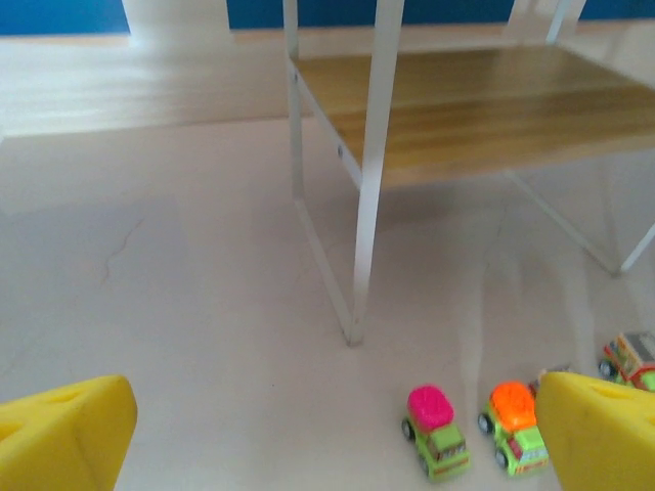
To bring the orange-topped truck located at (x=514, y=428) toward the white shelf leg located at (x=374, y=153), should the gripper drag it leftward in the image?
=> Yes.
If the image were flipped so that left becomes right, which side of the white shelf leg located at (x=374, y=153) would the orange-topped truck located at (x=514, y=428) be on, right or left?
=> Left.
Printing this photo line by line beginning at the top, would the pink-topped truck located at (x=435, y=433) start printing earlier than the white shelf leg located at (x=374, y=153)?
=> No.
To move the pink-topped truck located at (x=435, y=433) toward the middle of the image, do I slide it left or right?
=> Left.
